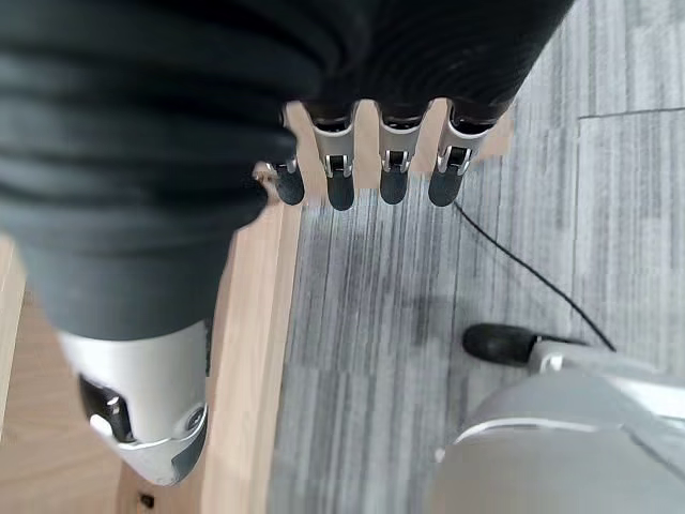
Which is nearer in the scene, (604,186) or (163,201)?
(163,201)

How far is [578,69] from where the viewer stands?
560 mm

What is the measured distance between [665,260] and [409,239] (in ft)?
1.206

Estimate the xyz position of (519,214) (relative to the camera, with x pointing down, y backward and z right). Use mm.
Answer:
(-99, -566, 323)

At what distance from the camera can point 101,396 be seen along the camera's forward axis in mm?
69

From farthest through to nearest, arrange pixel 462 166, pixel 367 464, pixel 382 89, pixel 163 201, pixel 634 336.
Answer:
1. pixel 367 464
2. pixel 634 336
3. pixel 462 166
4. pixel 382 89
5. pixel 163 201

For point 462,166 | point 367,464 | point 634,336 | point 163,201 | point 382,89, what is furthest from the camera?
point 367,464

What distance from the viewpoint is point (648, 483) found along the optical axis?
9.8cm

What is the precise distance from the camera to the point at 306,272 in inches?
28.46

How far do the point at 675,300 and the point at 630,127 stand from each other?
270 mm

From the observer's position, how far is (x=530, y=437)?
126 millimetres

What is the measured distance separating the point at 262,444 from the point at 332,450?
0.138 meters

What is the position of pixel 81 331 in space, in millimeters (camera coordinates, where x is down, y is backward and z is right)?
(10, -60, -44)

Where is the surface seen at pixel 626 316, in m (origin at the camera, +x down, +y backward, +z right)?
(0.062, -0.487, 0.435)

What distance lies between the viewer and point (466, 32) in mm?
66

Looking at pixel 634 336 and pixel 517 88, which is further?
pixel 634 336

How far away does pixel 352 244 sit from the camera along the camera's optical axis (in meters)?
0.687

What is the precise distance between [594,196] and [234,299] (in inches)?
26.09

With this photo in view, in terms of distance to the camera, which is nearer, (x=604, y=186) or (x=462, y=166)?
(x=462, y=166)

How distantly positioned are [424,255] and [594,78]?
394 millimetres

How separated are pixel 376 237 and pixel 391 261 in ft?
0.196

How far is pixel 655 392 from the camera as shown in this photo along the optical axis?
22.7 cm

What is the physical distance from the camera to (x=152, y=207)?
0.047 metres
